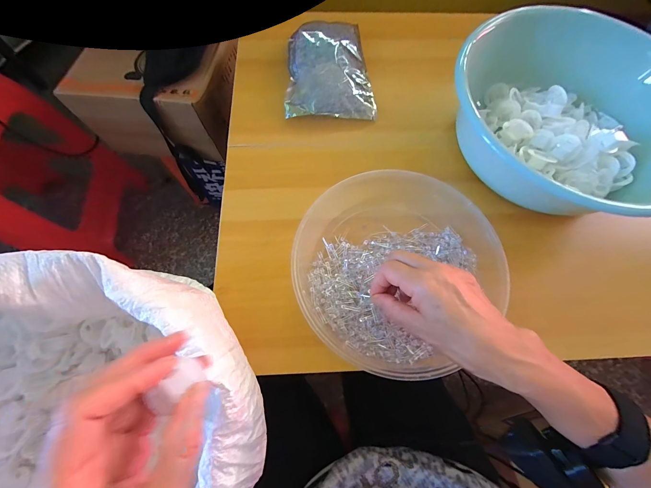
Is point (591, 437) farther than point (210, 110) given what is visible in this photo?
No

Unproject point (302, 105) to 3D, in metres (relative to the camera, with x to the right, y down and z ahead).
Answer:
(-0.033, -0.201, 0.400)

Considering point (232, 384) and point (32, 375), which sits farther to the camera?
point (32, 375)

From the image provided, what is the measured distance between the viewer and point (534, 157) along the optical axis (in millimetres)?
333

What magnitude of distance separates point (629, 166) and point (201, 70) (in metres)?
0.679

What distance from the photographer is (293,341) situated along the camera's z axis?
30.9cm

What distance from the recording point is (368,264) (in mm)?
321

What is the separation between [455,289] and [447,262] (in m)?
0.115

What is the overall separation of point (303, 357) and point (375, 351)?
0.079 m

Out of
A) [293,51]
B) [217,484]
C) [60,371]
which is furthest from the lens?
[293,51]

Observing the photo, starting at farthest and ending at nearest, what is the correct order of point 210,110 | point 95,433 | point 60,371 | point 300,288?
1. point 210,110
2. point 60,371
3. point 300,288
4. point 95,433

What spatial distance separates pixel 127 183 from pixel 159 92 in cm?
51.6

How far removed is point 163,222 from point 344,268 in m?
0.821

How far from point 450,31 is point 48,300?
1.979 ft

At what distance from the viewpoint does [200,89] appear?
50.1 centimetres

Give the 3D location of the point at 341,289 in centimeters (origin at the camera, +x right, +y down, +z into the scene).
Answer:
(1.9, 5.3, 31.4)

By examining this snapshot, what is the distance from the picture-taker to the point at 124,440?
0.155 metres

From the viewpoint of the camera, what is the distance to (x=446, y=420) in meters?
0.451

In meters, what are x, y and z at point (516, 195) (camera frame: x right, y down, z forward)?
(0.234, -0.059, 0.336)

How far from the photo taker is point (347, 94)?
40.3cm

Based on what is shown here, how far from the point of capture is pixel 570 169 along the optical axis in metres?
0.338

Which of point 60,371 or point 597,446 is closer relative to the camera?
point 597,446

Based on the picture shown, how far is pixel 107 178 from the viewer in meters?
0.736
